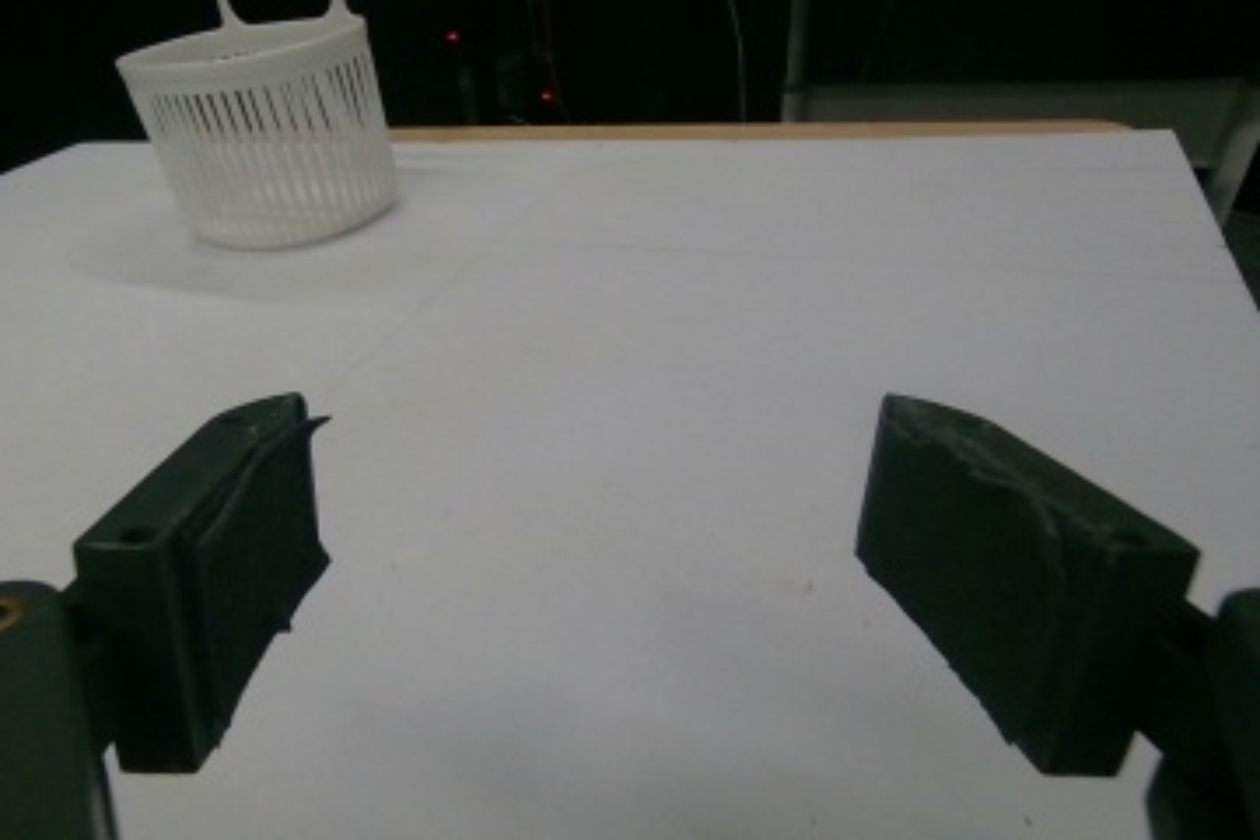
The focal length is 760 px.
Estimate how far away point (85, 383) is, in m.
0.308
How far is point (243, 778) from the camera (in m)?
0.158
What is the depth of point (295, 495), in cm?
9.0
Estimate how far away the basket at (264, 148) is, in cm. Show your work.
Real size ≈ 11.5 cm
Edge pixels: (155, 145), (378, 99)
Size in pixels = √((378 − 155)² + (145 − 99)²) = 228 px
Depth = focal length × real size / size in pixels = 760 × 11.5 / 228 = 38.3 cm
